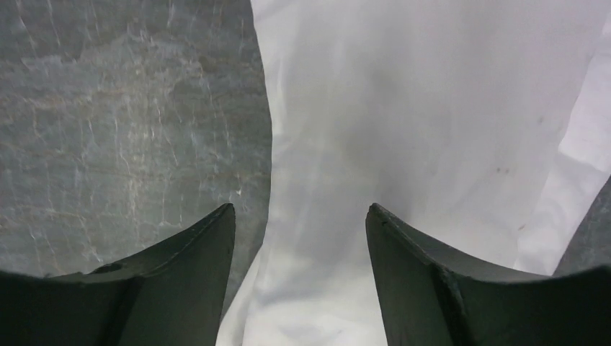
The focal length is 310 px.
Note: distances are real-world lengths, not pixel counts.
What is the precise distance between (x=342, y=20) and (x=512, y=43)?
10.1cm

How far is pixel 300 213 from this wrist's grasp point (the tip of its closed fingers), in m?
0.05

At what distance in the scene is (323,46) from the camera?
0.19 m

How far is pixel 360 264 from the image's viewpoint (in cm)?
19.9

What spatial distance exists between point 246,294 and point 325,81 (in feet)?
0.51

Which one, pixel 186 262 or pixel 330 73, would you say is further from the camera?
pixel 330 73

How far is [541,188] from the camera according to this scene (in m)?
0.21

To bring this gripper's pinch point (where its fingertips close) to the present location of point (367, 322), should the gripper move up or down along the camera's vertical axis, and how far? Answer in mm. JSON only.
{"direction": "down", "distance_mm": 81}

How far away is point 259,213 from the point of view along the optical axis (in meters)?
0.21

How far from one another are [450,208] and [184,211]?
0.17 m

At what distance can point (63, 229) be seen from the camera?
20.1 cm

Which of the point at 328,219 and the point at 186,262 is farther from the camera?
the point at 328,219

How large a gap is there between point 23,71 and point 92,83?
36mm

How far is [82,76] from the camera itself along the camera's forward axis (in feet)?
0.58

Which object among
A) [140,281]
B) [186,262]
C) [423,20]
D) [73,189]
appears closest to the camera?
[140,281]

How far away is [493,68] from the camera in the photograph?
0.606 ft

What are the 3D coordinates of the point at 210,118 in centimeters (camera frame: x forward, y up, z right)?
(19.2, 3.4, -5.7)

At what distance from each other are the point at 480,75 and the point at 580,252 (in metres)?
0.19

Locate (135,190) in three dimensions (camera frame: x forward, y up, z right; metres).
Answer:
(0.199, -0.011, -0.108)

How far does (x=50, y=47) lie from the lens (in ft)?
0.56

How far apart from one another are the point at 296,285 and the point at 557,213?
0.19 m

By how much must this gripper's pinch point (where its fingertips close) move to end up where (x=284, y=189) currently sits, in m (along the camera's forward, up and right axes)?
(0.054, 0.006, -0.011)

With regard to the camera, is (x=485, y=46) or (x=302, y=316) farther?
(x=302, y=316)

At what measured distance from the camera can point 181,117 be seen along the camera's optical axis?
0.622 ft

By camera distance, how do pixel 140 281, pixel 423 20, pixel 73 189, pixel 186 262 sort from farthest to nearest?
pixel 73 189 > pixel 423 20 > pixel 186 262 > pixel 140 281

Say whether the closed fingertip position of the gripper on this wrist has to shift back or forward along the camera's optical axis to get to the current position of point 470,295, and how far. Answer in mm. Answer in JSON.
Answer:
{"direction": "back", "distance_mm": 93}

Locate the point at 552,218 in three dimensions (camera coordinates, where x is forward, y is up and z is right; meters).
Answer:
(0.215, -0.031, 0.173)
